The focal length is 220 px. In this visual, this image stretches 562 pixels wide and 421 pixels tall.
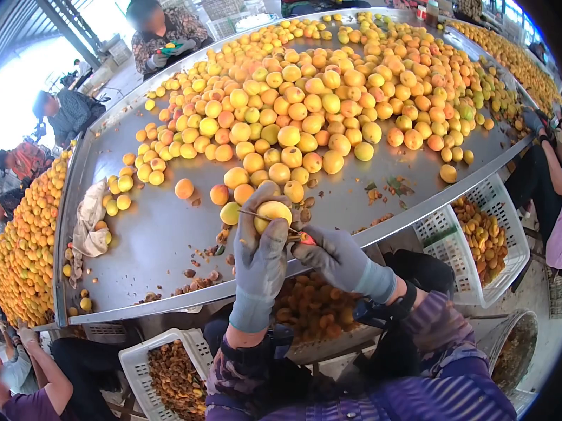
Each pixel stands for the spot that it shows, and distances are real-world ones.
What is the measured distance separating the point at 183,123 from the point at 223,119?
13.7 centimetres

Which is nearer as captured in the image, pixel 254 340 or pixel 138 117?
pixel 254 340

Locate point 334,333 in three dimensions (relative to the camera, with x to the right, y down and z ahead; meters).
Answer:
(0.153, 0.330, 0.505)

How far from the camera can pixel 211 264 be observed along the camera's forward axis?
0.416 m

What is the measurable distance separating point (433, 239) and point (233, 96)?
77.1 centimetres

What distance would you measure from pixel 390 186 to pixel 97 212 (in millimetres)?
817

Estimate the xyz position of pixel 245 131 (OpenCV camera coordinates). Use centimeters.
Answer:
(-7.7, -17.5, 45.1)

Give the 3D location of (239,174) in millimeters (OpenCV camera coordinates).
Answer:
(-86, -76, 443)

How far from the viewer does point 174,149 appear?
0.519m

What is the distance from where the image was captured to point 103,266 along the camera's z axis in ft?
1.560

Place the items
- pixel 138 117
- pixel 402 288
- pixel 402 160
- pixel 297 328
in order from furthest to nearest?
pixel 138 117 > pixel 297 328 > pixel 402 160 > pixel 402 288

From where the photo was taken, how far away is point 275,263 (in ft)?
0.738

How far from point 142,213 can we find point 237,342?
1.516 ft

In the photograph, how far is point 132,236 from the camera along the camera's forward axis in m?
0.492

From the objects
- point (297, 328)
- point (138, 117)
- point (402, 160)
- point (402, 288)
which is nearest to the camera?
point (402, 288)

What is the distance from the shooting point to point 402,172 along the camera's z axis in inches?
16.22

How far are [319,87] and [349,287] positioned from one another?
0.410 meters

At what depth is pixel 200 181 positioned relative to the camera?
523 millimetres

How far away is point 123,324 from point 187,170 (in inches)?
35.41

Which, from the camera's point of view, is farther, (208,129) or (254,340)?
(208,129)

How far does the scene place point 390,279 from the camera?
24.5 centimetres

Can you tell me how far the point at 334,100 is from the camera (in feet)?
1.419

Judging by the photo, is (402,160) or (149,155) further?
(149,155)
